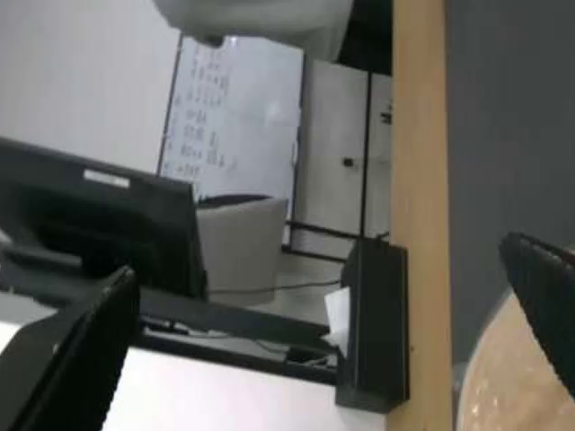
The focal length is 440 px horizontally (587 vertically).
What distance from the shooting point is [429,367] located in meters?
0.627

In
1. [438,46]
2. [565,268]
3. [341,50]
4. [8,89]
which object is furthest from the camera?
[8,89]

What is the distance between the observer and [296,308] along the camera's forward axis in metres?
2.942

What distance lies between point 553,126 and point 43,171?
0.800 m

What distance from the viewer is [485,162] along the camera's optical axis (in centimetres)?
53.8

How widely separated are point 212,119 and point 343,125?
1.030 m

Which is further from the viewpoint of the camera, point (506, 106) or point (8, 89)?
point (8, 89)

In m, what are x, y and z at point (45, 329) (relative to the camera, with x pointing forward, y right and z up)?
(0.091, -0.052, -0.018)

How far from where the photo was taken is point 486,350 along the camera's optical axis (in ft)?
1.189

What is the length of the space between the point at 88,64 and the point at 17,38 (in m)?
0.525

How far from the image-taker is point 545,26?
1.487 ft

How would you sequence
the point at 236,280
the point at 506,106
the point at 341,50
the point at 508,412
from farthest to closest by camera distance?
the point at 236,280
the point at 341,50
the point at 506,106
the point at 508,412

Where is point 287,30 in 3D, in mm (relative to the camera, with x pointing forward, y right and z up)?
(1330, -2, 422)

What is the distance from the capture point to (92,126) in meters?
2.955

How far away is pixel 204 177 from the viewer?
110.97 inches

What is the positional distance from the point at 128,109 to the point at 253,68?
0.894 meters

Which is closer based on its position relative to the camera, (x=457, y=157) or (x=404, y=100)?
(x=457, y=157)

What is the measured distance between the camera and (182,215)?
2.692ft

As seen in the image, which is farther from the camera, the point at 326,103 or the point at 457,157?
the point at 326,103

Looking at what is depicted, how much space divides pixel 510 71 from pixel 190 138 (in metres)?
2.534

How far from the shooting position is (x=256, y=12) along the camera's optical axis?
130.9 cm

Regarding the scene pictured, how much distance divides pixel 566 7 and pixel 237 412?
64.0cm

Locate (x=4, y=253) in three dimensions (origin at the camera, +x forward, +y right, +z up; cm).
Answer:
(90.3, -60.0, -6.0)
